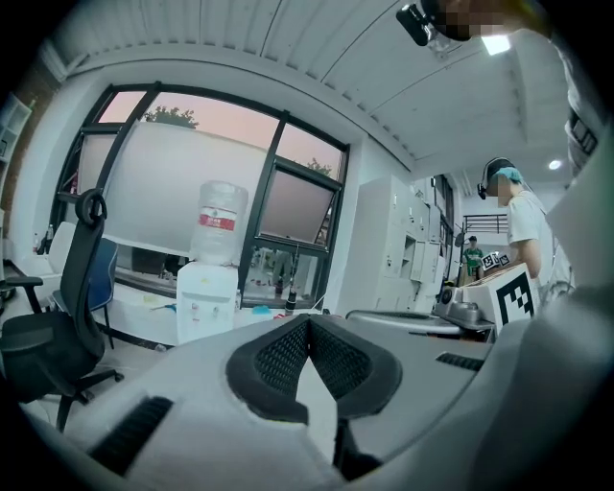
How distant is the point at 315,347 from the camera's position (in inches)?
3.59

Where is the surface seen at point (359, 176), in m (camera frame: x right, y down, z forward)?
(0.614, -0.785, 1.547)

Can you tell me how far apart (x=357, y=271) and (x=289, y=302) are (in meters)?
0.720

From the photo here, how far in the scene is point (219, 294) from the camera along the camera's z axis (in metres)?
0.641

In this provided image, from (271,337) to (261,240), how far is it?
4.499 feet

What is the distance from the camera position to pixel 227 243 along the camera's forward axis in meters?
0.727

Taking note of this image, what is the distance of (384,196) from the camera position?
1.192 meters

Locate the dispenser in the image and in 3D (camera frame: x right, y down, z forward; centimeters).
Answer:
(205, 299), at (-51.3, 28.4, 62.1)

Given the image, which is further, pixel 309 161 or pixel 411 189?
pixel 309 161

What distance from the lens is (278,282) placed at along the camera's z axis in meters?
1.673

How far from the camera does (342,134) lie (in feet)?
5.452

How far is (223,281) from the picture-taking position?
2.138 ft

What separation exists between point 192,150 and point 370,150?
2.123 meters

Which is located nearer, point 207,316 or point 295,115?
point 207,316

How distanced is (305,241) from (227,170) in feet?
3.794

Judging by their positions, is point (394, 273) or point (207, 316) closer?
point (207, 316)

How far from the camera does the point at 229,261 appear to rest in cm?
78.8

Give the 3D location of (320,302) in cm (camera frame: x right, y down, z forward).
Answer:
(17.3, 72.0, 168.7)
